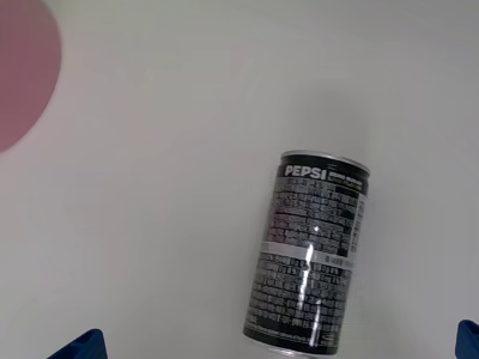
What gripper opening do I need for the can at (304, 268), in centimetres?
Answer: Measured across, the can at (304, 268) comes to 5.0 cm.
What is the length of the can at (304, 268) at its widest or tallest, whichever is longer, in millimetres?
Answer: The actual length of the can at (304, 268) is close to 105 mm.
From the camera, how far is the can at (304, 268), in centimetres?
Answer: From where the picture was taken, the can at (304, 268) is about 24.0 cm away.
